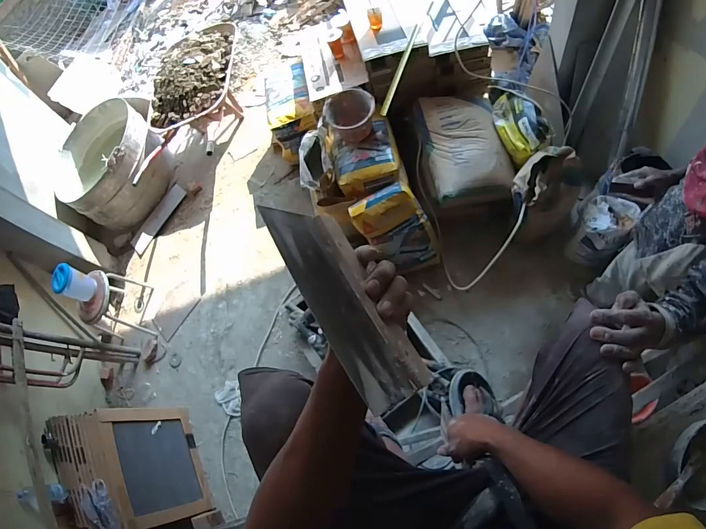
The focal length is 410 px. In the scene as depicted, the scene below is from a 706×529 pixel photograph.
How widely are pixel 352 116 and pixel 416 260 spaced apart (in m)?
0.75

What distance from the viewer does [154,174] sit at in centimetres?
248.0

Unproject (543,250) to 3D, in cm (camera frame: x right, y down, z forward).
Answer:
(86.9, -6.6, 172.7)

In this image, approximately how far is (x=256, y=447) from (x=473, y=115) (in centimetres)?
176.0

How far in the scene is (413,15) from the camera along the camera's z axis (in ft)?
5.76

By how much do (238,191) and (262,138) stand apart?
0.39 m

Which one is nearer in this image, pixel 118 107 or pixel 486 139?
pixel 486 139

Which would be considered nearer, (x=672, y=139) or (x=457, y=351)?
(x=672, y=139)

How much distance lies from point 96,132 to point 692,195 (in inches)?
134.58

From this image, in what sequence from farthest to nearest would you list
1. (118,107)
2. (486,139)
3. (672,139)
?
(118,107) > (486,139) > (672,139)

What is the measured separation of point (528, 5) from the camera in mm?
1885

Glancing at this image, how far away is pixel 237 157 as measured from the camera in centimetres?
263.4

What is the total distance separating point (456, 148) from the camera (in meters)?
1.76

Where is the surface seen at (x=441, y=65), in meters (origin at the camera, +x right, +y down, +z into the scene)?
(0.388, -0.969, 1.769)

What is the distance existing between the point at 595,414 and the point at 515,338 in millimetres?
1429

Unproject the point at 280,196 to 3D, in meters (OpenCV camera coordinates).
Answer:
(-0.435, -0.396, 2.364)

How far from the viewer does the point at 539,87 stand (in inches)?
73.10

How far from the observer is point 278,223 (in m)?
0.35

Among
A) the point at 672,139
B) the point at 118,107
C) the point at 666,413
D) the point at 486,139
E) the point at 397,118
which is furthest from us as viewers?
the point at 118,107

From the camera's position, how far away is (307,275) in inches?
13.28

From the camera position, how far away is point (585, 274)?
169.2 cm

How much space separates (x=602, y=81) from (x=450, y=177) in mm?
866

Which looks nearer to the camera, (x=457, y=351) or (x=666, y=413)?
(x=666, y=413)
